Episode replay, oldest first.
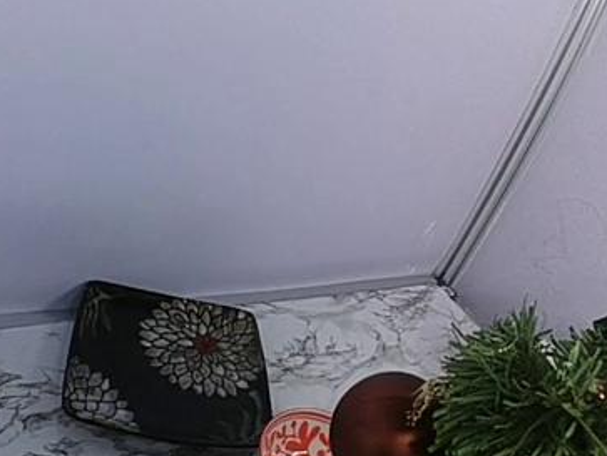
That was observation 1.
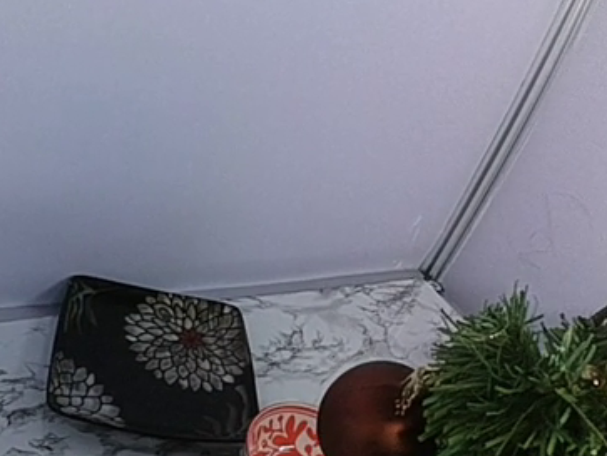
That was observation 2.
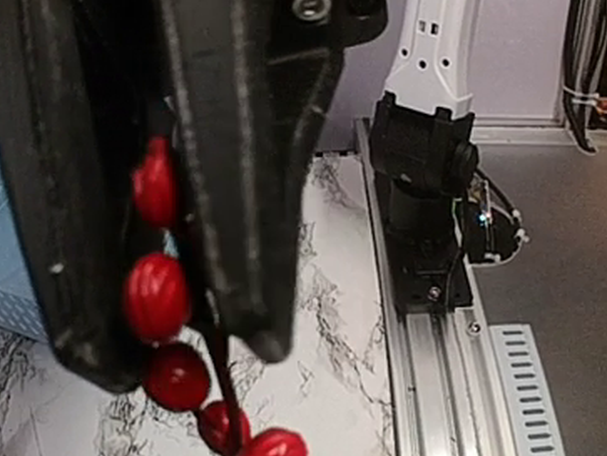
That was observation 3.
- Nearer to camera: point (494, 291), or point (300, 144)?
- Point (300, 144) is closest.
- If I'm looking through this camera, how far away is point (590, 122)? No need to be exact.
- I'd say 68 centimetres.
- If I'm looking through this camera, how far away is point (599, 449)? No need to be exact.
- 37 centimetres or so.
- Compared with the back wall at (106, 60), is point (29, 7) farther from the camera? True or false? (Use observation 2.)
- false
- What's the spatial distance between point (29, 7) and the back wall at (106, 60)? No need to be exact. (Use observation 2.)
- Somewhere around 9 centimetres.
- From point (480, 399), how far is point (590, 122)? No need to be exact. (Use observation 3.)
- That's roughly 46 centimetres.
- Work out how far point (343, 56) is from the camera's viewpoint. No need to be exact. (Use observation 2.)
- Point (343, 56) sits about 60 centimetres away.
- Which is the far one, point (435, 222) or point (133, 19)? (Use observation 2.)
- The more distant is point (435, 222).
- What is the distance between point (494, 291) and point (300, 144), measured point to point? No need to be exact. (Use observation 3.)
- It's about 45 centimetres.
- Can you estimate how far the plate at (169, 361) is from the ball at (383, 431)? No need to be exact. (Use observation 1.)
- Roughly 39 centimetres.
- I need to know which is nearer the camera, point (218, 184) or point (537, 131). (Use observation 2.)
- Point (218, 184) is nearer the lens.
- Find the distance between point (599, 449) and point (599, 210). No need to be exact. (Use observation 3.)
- My estimate is 29 centimetres.
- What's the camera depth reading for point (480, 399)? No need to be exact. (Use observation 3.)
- Point (480, 399) sits about 41 centimetres away.
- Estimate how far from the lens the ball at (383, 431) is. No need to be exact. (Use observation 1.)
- Somewhere near 19 centimetres.
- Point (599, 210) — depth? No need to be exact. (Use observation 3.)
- Somewhere near 56 centimetres.
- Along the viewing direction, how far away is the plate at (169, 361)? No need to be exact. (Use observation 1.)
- Around 54 centimetres.
